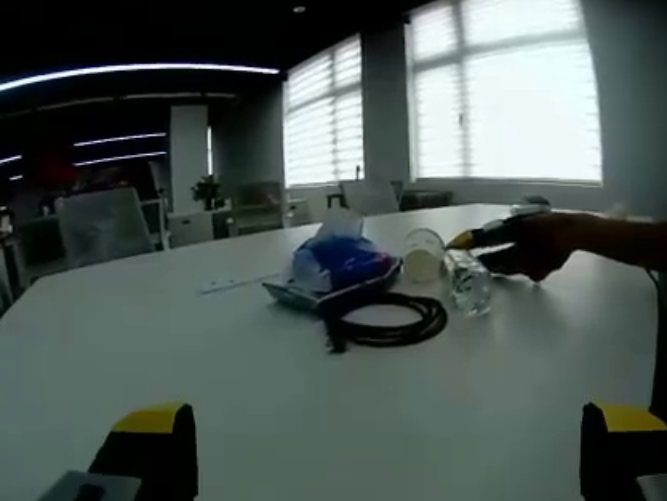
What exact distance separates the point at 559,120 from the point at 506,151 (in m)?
0.517

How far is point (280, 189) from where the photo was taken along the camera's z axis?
2952 millimetres

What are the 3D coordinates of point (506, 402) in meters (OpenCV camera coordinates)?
(0.117, 0.109, 0.198)

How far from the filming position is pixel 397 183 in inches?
103.13

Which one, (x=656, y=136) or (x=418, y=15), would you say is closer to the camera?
(x=656, y=136)

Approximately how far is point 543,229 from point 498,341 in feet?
0.578

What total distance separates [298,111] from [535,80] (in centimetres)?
354.4

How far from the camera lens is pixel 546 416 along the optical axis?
0.171 meters

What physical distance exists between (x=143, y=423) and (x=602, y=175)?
2396 mm

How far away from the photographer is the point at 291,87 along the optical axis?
4.836m

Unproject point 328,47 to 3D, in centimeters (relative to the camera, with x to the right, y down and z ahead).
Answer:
(-18.1, -271.9, 398.8)

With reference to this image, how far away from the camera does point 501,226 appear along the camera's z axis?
409 mm

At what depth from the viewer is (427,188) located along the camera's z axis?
309.6cm

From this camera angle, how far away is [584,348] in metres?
0.239

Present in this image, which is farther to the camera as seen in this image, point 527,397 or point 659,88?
point 659,88

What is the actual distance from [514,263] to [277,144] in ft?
16.617

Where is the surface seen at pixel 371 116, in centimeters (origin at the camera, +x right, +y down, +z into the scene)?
(38.4, -148.8, 353.2)

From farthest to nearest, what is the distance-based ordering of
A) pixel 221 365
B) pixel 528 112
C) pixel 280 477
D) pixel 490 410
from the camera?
pixel 528 112 → pixel 221 365 → pixel 490 410 → pixel 280 477

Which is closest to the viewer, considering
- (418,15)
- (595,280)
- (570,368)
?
(570,368)

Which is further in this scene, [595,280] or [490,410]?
[595,280]

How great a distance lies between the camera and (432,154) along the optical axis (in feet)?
9.755

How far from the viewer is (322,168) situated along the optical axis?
4418 mm

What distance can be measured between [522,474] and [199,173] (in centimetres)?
629.4
